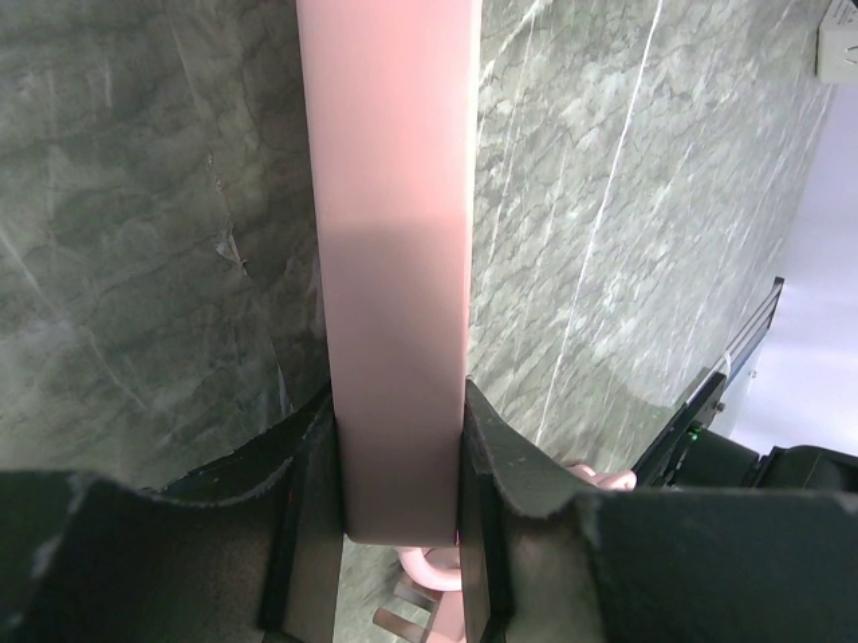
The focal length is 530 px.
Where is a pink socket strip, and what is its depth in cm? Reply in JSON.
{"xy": [389, 63], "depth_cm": 7.5}
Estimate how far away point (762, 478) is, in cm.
44.2
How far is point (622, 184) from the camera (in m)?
0.236
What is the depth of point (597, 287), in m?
0.255
